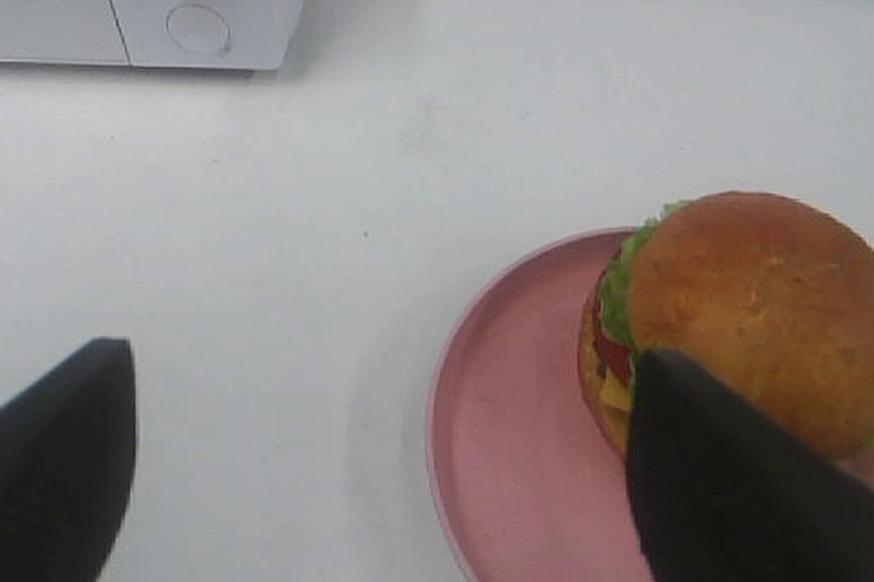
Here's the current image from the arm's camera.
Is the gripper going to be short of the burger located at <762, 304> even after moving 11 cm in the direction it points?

Yep.

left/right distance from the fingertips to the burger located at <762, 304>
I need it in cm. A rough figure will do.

13 cm right.

